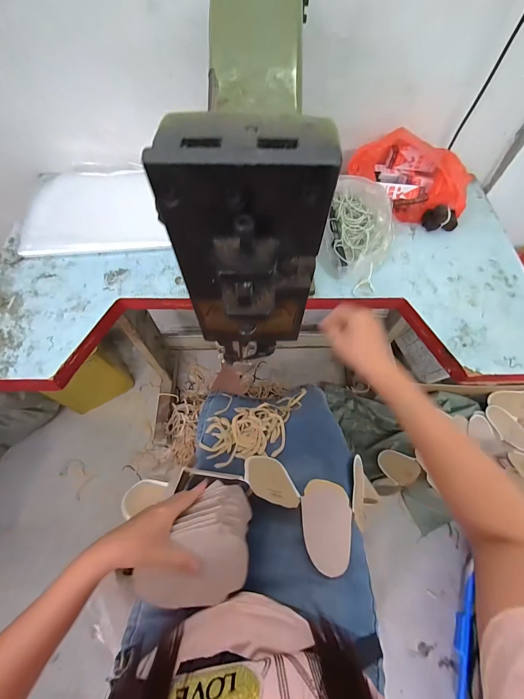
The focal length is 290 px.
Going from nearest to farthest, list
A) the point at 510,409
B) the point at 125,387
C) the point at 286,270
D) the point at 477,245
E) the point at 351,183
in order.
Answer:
1. the point at 286,270
2. the point at 351,183
3. the point at 477,245
4. the point at 510,409
5. the point at 125,387

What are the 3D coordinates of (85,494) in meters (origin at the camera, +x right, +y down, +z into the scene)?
(-0.620, 0.511, 1.022)

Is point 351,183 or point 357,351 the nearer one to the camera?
point 357,351

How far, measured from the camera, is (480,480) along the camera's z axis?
30.8 centimetres

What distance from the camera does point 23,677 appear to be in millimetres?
288

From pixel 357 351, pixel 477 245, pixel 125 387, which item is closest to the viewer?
pixel 357 351

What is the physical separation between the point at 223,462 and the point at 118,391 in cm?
78.6

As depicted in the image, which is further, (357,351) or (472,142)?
(472,142)

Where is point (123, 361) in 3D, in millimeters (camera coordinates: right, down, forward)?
(-577, 49, 1206)

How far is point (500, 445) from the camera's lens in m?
0.938

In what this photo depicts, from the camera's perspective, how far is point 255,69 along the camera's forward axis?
16.1cm

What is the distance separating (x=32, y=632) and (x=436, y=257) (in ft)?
2.558

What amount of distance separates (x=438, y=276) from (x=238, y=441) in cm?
49.8

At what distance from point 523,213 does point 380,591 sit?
50.12 inches

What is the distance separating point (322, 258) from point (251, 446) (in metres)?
0.385

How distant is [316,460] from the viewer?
1.811 feet

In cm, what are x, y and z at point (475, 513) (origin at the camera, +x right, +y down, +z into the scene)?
(22.3, 17.1, 30.3)

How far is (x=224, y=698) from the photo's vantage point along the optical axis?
0.214 m

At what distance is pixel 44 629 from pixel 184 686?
179mm

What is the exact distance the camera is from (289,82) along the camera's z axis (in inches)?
6.18

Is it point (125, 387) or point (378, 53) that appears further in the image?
point (125, 387)

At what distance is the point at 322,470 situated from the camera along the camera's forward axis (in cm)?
54.1

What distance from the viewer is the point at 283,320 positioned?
199 millimetres
